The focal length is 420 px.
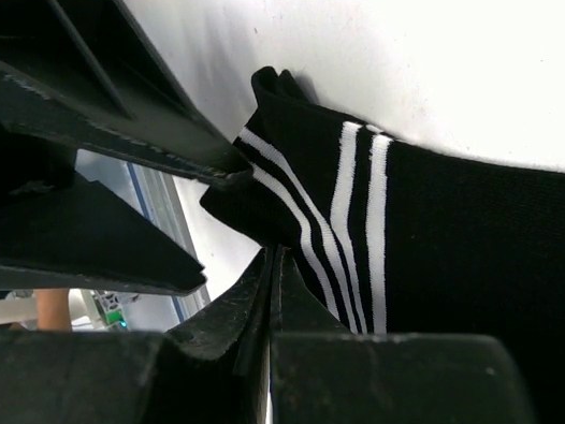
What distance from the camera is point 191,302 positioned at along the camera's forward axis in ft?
1.072

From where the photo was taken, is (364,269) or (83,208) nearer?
(364,269)

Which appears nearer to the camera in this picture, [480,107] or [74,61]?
[480,107]

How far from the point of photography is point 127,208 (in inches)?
6.81

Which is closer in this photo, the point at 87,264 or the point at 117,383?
the point at 117,383

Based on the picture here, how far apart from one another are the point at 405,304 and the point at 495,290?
0.031m

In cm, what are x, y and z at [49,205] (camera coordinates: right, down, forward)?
(-8.7, -0.2, 16.0)

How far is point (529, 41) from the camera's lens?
0.071 m

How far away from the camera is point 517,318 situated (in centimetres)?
8.9

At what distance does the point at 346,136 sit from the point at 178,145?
0.048 metres

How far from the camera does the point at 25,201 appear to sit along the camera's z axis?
0.515 feet

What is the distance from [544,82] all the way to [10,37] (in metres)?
0.141

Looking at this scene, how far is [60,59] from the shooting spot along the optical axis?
12.7 centimetres

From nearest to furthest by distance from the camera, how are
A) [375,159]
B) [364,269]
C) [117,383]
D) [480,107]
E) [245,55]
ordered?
[117,383] < [480,107] < [375,159] < [364,269] < [245,55]

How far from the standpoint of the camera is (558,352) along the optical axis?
83 mm

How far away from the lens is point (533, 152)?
0.077m

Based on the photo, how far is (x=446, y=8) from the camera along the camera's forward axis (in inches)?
3.21

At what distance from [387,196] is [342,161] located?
0.054ft

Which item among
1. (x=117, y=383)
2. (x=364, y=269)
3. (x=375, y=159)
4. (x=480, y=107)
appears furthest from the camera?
(x=364, y=269)

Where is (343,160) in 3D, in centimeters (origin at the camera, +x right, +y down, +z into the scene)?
(1.7, -1.4, 11.6)

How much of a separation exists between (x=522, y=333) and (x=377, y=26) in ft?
0.247

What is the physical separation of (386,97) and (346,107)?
0.049ft

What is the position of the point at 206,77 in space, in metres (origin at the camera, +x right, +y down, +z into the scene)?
(-0.032, -0.057, 0.180)
